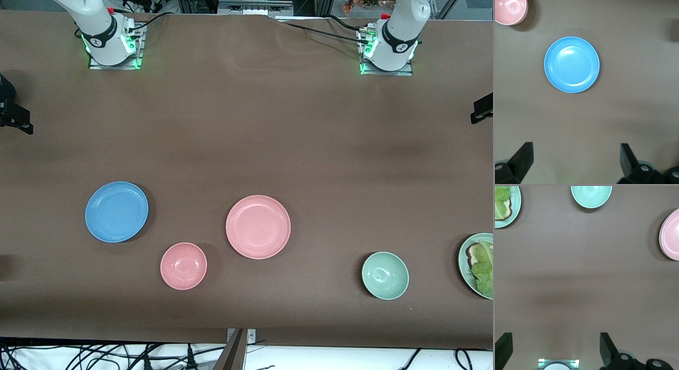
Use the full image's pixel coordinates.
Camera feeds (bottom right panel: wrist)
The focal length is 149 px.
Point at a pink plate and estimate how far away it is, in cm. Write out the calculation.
Position in the image: (676, 234)
Edge pixels: (673, 212), (673, 259)
Span in the image = 259 − 212 = 47 px
Real span ≈ 17.1 cm
Depth = focal length × real span / span in the image = 149 × 17.1 / 47 = 54.2 cm
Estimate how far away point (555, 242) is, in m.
0.574
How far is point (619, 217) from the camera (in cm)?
55.4
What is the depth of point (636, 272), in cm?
60.6
